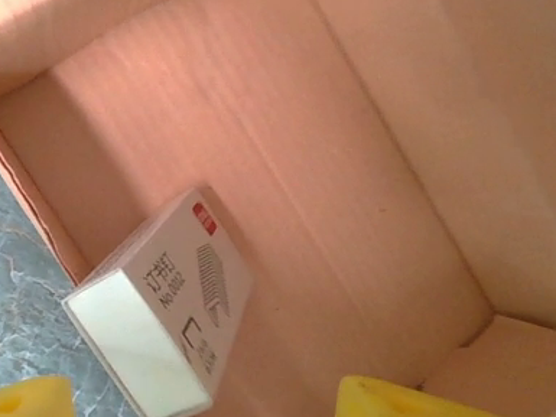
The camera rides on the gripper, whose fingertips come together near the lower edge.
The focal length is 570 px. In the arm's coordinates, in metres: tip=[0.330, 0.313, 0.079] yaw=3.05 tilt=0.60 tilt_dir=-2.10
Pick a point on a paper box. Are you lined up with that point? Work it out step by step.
Paper box: at (342, 137)
Going straight down, the gripper lands at: (191, 388)
Offset right in the image: about 0.062 m
Offset up in the image: about 0.058 m
Image right, in the arm's axes = (cos(yaw), sin(yaw)) = (cos(3.05), sin(3.05)) = (-0.996, 0.091)
Image up, in the arm's axes = (-sin(yaw), cos(yaw)) = (-0.091, -0.996)
Move = offset right * image right + offset up * image up = 0.062 * (-0.996, 0.091) + 0.058 * (-0.091, -0.996) = (-0.067, -0.052) m
Target = tip + move = (0.330, 0.313) + (-0.067, -0.052) = (0.263, 0.261) m
Length of the move = sqrt((-0.067)^2 + (-0.052)^2) = 0.085 m
Lined up (within 0.02 m)? 0.085 >= 0.02, so no
